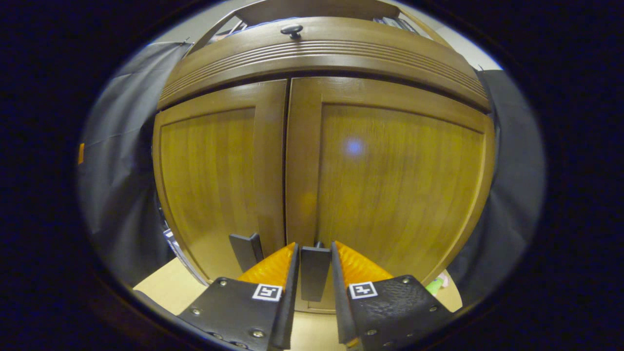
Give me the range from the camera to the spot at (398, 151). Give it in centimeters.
11.7
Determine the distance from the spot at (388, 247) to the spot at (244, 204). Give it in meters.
0.171
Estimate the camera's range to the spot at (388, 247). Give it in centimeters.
14.7
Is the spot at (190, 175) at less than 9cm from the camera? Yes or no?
no
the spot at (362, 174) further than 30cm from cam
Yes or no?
no
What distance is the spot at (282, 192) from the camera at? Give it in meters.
0.144
